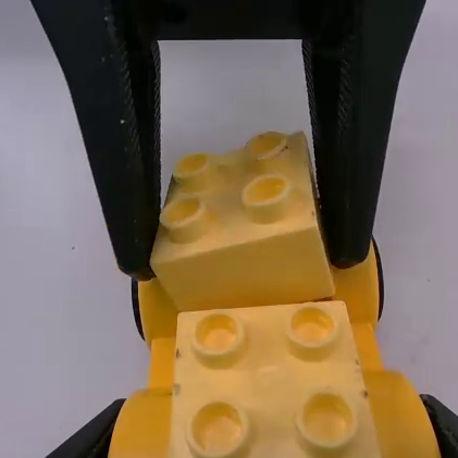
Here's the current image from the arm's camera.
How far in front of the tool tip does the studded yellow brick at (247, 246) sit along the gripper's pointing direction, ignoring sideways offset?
8 mm in the pointing direction.
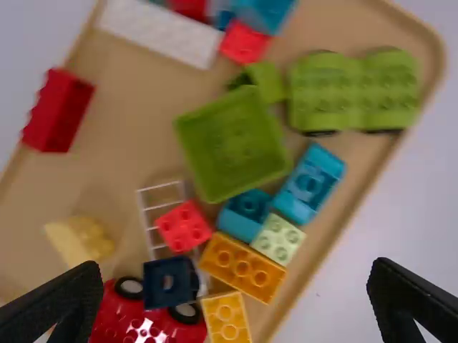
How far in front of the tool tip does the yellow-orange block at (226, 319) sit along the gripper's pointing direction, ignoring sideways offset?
79 mm in the pointing direction.
